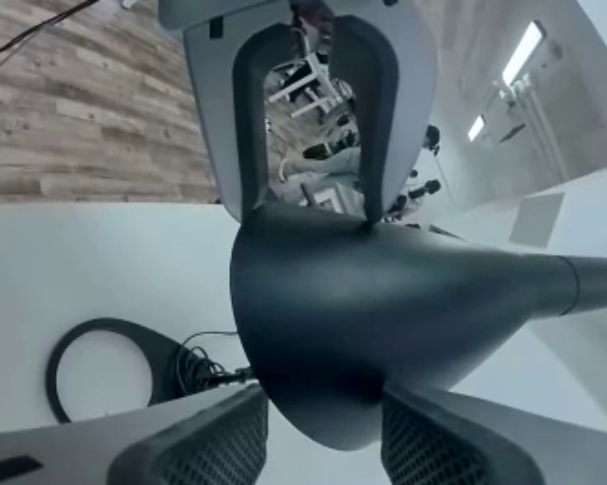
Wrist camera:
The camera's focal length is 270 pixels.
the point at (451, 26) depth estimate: 416.9 cm.
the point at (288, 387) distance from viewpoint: 10.0 cm.
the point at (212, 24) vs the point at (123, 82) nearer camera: The point at (212, 24).
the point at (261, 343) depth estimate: 10.0 cm.
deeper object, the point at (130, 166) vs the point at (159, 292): The point at (130, 166).
